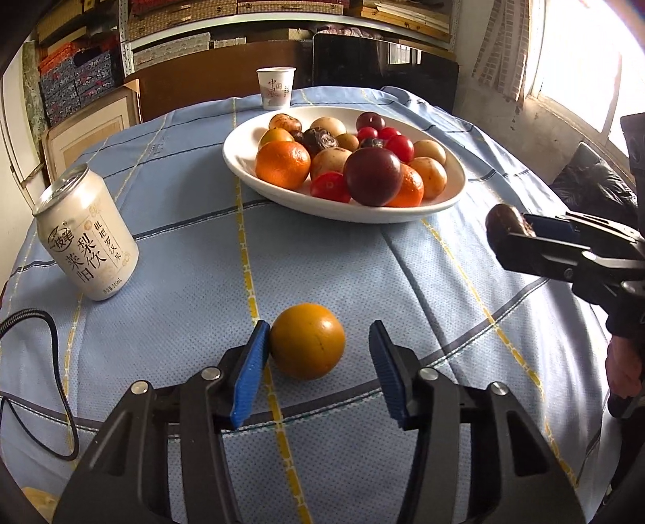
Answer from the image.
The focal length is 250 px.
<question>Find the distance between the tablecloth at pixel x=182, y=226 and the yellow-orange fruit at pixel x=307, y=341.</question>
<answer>Just about 6.2 inches.</answer>
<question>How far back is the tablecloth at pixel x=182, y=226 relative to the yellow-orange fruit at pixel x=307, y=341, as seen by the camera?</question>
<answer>I'd say 3.4 inches.</answer>
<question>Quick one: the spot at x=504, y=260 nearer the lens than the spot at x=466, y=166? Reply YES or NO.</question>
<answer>YES</answer>
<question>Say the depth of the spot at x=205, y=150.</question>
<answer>Approximately 11.0 inches.</answer>
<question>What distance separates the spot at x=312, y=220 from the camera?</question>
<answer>Approximately 7.8 inches.</answer>
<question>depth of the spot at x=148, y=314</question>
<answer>Approximately 5.4 inches.</answer>
